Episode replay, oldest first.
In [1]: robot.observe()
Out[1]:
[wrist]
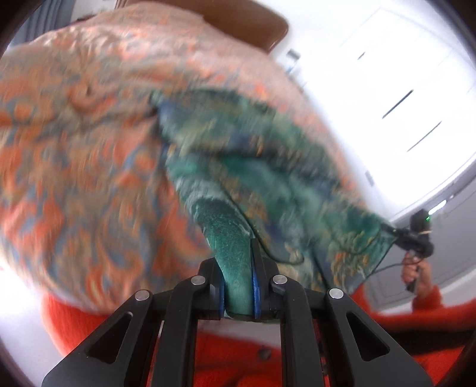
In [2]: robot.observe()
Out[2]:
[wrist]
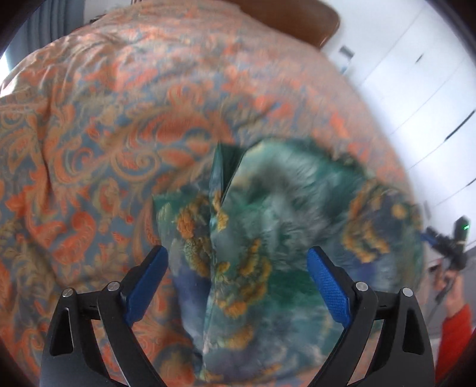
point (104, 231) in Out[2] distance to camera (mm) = 150
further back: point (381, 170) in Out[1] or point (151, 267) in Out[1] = point (381, 170) in Out[1]
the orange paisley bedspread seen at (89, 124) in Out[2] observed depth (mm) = 186
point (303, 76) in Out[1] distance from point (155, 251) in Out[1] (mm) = 2766
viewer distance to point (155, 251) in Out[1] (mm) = 202
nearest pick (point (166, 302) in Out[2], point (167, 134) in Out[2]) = point (166, 302) in Out[2]
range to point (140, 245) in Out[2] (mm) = 163
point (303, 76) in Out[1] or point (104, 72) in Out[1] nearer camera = point (104, 72) in Out[1]
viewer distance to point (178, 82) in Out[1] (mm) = 410
